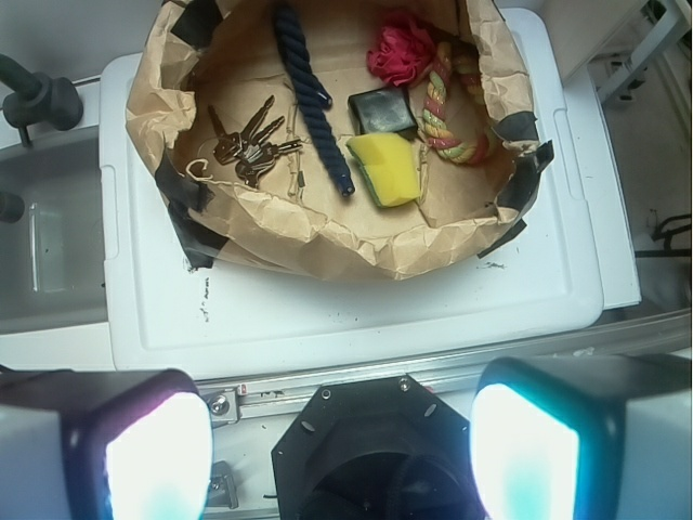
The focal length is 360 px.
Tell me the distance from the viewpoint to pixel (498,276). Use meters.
0.304 meters

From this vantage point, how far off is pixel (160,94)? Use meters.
0.206 meters

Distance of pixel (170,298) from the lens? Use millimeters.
307 millimeters

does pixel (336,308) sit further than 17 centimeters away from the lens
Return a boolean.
true

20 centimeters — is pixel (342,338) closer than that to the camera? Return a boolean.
false

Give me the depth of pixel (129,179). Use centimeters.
31.8 centimeters

